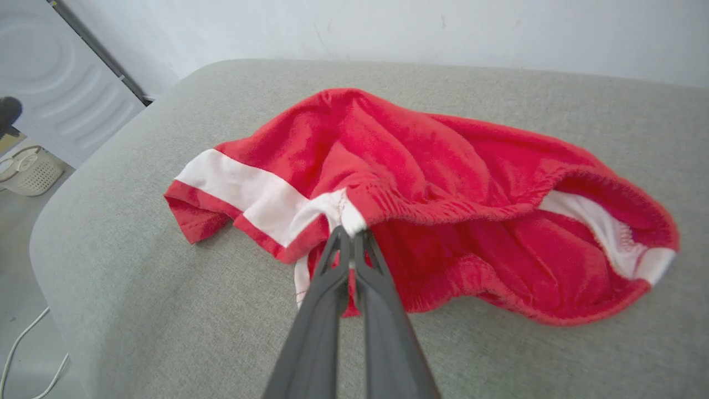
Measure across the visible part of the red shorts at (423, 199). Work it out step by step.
Actual size ≈ 12.3 cm
Edges: (413, 313), (431, 113)
Size in the image = √((431 - 413)² + (313 - 113)²) = 201 px
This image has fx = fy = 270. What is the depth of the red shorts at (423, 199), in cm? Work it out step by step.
Depth = focal length × actual size / size in the image = 270 × 12.3 / 201 = 16.5 cm
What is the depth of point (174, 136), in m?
0.362
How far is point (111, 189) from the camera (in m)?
0.332
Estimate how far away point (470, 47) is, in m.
0.413
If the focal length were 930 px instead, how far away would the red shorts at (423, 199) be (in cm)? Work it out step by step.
Depth = focal length × actual size / size in the image = 930 × 12.3 / 201 = 56.9 cm
